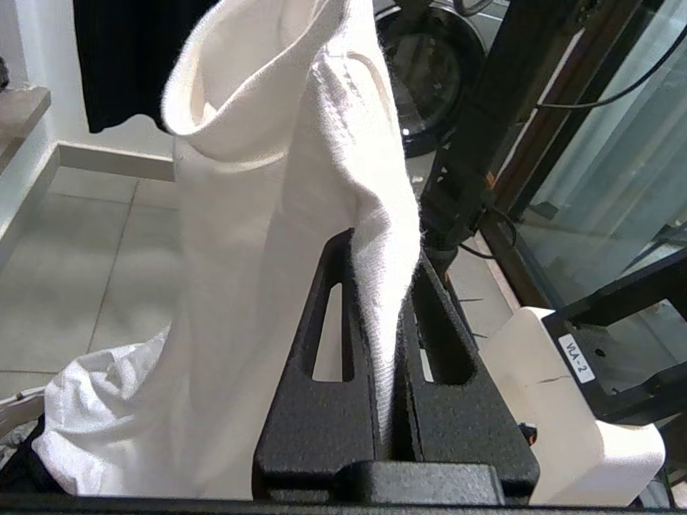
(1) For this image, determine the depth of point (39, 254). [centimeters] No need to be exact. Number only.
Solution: 111
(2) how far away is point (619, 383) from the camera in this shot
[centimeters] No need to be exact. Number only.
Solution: 33
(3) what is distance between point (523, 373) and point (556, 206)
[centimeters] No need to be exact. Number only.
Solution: 145
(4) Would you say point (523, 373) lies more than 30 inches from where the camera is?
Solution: No
